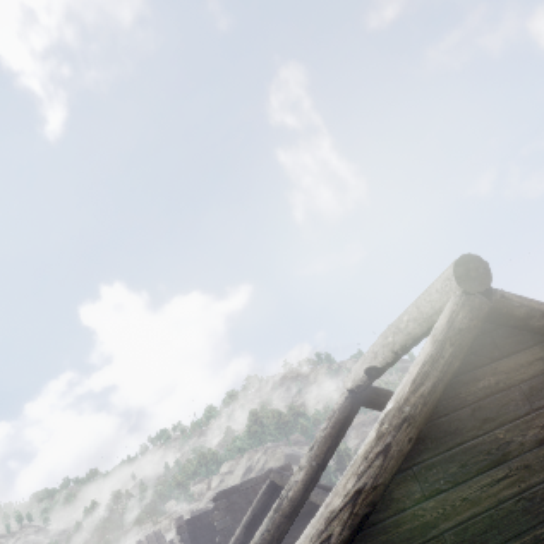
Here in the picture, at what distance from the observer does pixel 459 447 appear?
17.0 ft

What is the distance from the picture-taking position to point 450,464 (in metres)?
5.09

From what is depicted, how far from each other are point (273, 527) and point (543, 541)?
15.8ft

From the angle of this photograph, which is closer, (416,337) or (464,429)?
(464,429)

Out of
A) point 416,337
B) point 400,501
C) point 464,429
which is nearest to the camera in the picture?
point 400,501

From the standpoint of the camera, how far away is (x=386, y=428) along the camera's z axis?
197 inches

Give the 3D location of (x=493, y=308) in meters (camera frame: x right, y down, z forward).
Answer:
(2.34, 0.41, 5.76)

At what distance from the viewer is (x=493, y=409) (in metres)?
5.42

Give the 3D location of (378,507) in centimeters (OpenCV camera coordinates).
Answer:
(95, 212, 480)

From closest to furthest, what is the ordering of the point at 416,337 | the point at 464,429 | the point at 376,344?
the point at 464,429 < the point at 416,337 < the point at 376,344

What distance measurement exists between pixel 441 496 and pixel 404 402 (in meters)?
0.90

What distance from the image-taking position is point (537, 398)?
5563 millimetres

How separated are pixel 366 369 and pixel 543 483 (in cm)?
396

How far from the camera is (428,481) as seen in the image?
4.98 meters

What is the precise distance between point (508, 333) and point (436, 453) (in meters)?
1.62

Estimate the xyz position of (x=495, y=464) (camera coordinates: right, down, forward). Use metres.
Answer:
(2.14, 1.87, 5.17)

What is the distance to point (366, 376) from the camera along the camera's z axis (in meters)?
9.10

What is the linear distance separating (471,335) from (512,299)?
2.30ft

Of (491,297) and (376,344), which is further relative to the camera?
(376,344)

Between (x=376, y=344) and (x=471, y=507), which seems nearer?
(x=471, y=507)

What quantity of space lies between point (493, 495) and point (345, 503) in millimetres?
1489

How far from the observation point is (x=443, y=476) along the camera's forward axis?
5.02m

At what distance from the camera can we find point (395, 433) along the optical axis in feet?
16.3
